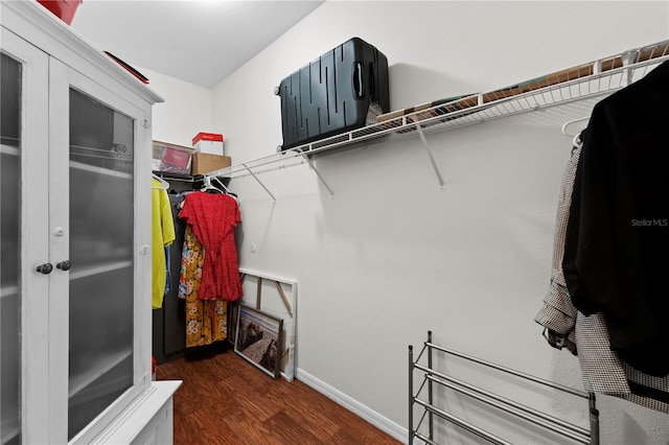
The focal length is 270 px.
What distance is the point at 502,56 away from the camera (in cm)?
120

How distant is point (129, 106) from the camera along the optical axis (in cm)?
106

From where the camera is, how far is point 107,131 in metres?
1.02

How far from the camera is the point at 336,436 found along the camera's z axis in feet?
5.10

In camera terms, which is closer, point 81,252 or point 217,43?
point 81,252

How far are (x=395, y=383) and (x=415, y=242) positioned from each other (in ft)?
2.65

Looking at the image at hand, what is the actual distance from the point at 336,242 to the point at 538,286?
1.11 m

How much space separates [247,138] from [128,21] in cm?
115

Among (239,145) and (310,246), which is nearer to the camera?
(310,246)

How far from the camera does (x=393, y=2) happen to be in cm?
153

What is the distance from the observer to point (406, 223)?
4.92ft

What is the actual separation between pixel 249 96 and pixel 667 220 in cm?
276

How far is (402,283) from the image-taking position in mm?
1522

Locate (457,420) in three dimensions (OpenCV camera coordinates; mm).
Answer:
(511, 825, 1141)

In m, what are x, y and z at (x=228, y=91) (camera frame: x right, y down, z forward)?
(-1.10, -1.36, 2.84)

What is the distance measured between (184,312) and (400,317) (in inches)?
77.9

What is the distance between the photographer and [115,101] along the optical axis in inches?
39.3

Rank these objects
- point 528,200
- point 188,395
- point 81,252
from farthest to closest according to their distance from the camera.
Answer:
point 188,395, point 528,200, point 81,252

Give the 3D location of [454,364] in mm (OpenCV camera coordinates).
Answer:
(588, 696, 1347)

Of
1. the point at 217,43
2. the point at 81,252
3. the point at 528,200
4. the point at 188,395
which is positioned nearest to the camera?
the point at 81,252

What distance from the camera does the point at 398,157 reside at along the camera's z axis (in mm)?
1528

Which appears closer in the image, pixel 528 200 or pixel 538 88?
pixel 538 88

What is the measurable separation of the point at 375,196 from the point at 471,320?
0.81m
